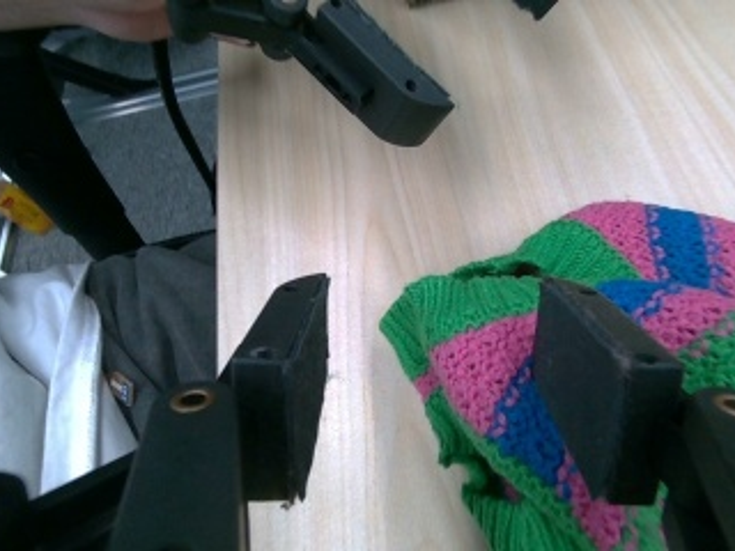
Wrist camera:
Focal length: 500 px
What's the range from the camera to point (127, 81)? Use mm. Digits only.
1186
What's the range from the camera to point (366, 308)? Use mm. Digits only.
197
What's the range from the camera to point (469, 191)? Use mm. Digits only.
210
What's the range from the camera to point (175, 226)? Use mm. Digits only.
1039
What's the range from the camera to point (327, 76)? Use mm. Digits only.
136
What's the range from the camera to point (458, 132)? Use mm. Digits only.
225
What is the distance between the camera and point (494, 299)? Use mm. Digits only.
126
